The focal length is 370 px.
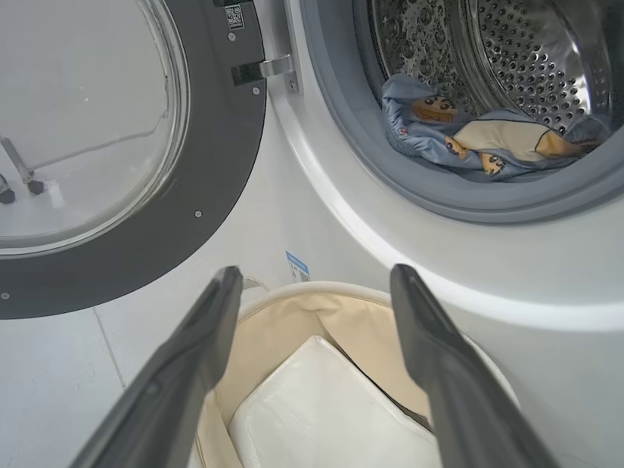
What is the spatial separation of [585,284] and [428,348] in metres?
0.227

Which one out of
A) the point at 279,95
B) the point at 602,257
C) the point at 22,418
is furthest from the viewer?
the point at 22,418

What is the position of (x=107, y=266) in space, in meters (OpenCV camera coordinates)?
(-0.215, 0.034, 0.390)

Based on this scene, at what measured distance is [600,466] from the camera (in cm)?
28.1

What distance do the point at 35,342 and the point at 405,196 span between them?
30.18 inches

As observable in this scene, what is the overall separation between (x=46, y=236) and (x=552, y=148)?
18.03 inches

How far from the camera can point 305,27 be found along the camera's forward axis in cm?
35.8

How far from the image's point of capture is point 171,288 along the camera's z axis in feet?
2.678

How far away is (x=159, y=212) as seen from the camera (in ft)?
1.275

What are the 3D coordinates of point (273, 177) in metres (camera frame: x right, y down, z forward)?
(-0.057, -0.083, 0.540)

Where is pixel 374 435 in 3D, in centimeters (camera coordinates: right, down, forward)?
(6.7, 21.8, 40.8)

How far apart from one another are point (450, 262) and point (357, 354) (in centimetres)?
16.7

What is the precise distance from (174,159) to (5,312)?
22.4 centimetres

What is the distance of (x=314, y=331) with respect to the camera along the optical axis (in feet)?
1.534

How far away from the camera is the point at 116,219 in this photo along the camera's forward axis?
0.378 meters

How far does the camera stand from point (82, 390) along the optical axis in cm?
61.6

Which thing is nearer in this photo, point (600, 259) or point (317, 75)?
point (600, 259)

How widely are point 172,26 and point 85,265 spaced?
0.249 meters

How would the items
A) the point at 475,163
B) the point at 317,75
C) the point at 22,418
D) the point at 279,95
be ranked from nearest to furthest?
the point at 475,163 < the point at 317,75 < the point at 279,95 < the point at 22,418

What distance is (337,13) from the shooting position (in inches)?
13.86

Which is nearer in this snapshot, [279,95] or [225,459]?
[225,459]

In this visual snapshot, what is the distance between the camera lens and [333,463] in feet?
1.269

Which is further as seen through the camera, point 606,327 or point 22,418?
point 22,418
